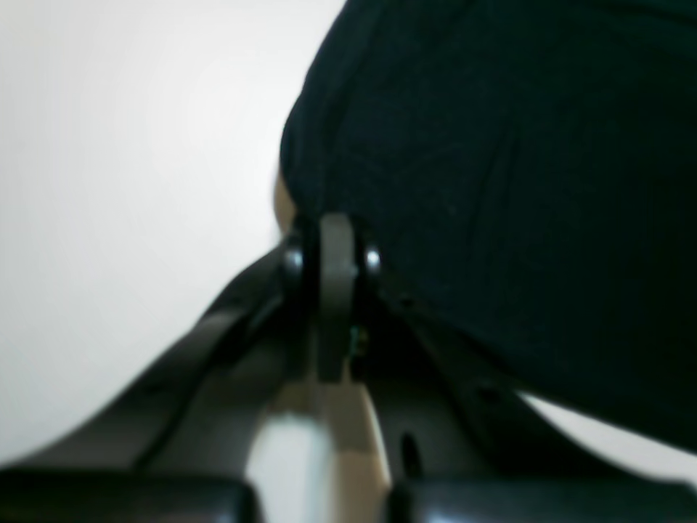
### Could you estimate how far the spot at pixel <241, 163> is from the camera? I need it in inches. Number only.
5.7

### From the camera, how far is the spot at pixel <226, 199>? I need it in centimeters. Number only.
14.1

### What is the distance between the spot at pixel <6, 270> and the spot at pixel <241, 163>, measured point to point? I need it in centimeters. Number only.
8.8

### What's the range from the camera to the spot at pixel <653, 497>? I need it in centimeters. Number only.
4.1

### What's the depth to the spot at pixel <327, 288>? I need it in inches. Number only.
3.8

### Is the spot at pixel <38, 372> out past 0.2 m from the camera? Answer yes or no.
No.

